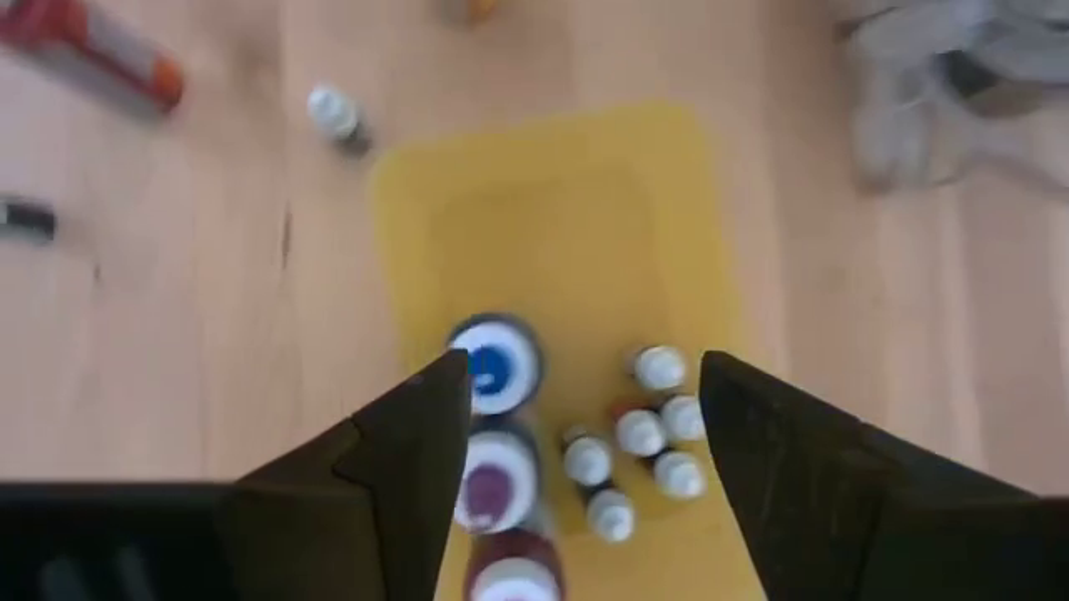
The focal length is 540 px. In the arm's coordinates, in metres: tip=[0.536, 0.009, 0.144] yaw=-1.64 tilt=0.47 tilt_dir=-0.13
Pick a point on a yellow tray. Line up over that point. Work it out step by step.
Yellow tray: at (547, 219)
Going straight down, the gripper lands at: (549, 375)
Gap right in the picture ~ -0.001 m
Gap up in the picture ~ 0.074 m
Picture right, in the arm's axes = (cos(yaw), sin(yaw)) = (cos(-1.64), sin(-1.64)) = (-0.069, -0.998)
Picture up, in the arm's axes = (-sin(yaw), cos(yaw)) = (0.998, -0.069)
Move = gap right * picture right + gap up * picture up = -0.001 * (-0.069, -0.998) + 0.074 * (0.998, -0.069) = (0.074, -0.004) m
New position = tip + move = (0.536, 0.009) + (0.074, -0.004) = (0.610, 0.005) m
Length of the move = sqrt(0.074**2 + (-0.004)**2) = 0.074 m
Lined up already (within 0.02 m)? 0.074 >= 0.02, so no
